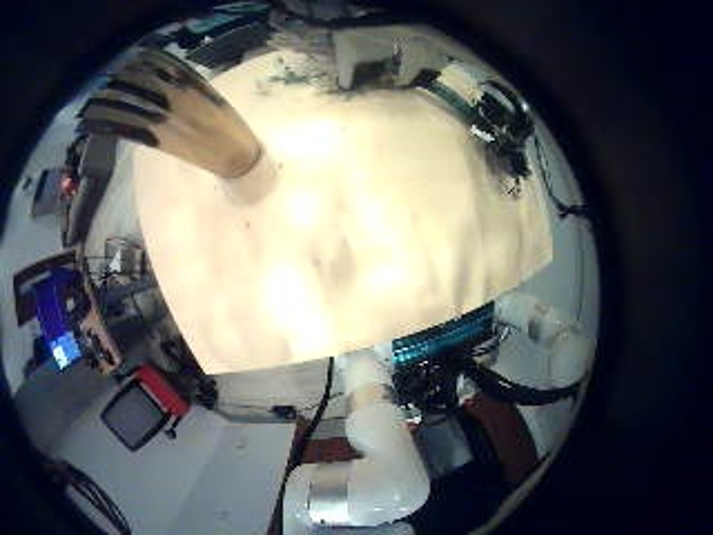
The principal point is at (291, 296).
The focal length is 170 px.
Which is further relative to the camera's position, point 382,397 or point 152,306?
point 152,306

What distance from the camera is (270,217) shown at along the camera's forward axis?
0.888ft

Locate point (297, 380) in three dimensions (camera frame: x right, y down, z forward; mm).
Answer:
(25, 671, 1250)

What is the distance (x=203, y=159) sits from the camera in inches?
6.37

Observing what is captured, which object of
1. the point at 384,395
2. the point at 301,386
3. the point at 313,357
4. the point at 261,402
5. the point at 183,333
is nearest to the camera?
the point at 384,395

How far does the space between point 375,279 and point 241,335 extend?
0.970 feet

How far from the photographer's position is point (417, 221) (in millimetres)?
225

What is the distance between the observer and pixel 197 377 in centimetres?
143.6

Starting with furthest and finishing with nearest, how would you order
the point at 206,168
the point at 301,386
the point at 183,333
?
1. the point at 301,386
2. the point at 183,333
3. the point at 206,168

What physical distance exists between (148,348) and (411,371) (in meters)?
2.519

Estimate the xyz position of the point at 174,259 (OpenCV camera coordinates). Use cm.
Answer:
(-27.9, -8.6, 33.3)

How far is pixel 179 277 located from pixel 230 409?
1835 mm

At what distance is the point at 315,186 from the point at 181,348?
1.799m

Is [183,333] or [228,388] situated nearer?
[183,333]

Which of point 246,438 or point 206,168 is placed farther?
point 246,438

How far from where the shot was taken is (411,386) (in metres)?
0.383

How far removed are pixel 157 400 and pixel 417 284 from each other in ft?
6.640

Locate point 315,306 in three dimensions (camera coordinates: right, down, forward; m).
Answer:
(0.039, 0.018, 0.305)

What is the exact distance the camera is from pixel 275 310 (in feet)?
1.060

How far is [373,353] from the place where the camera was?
32.5 cm

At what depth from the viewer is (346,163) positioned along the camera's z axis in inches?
8.69

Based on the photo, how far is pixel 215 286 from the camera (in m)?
0.332

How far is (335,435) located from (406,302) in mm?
1809
